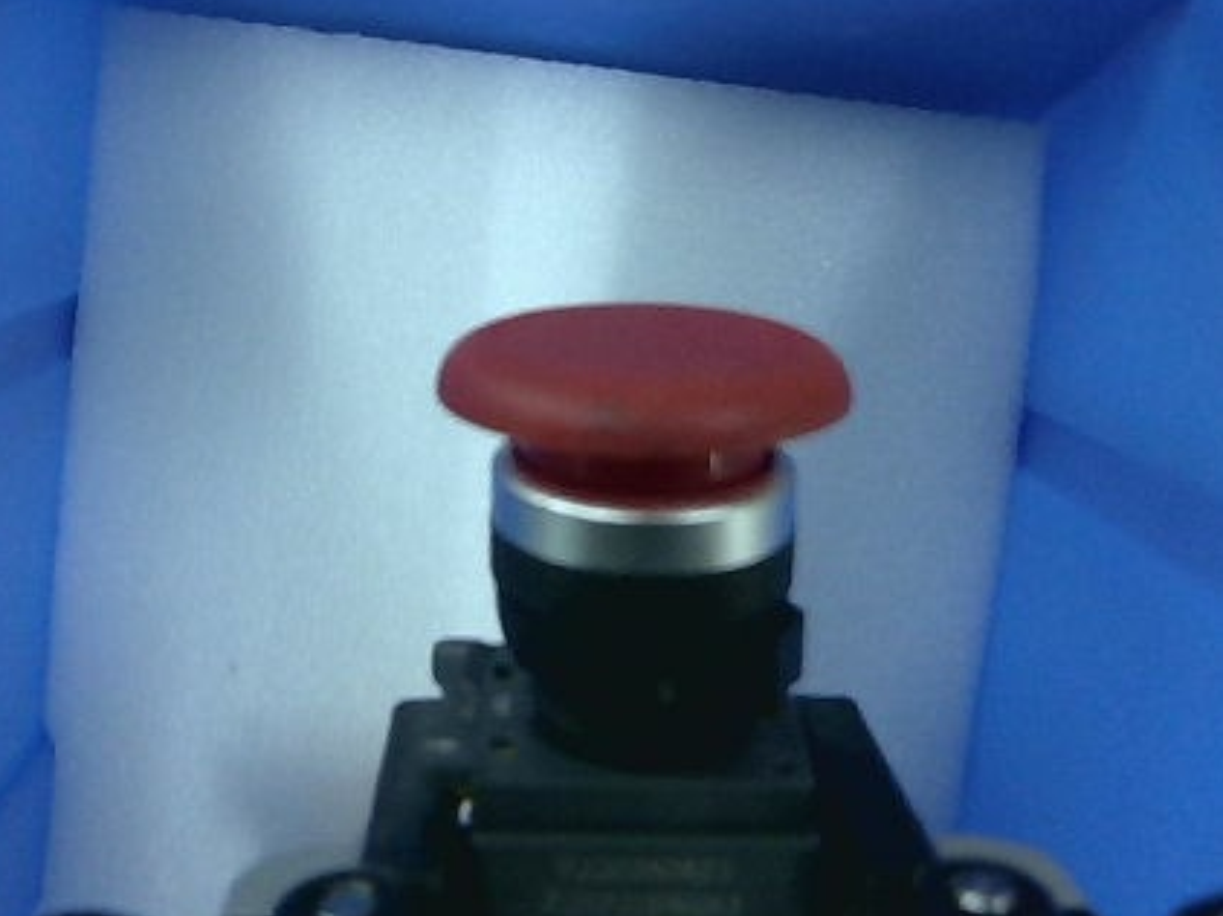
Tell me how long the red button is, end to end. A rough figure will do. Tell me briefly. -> 4 cm, roughly.
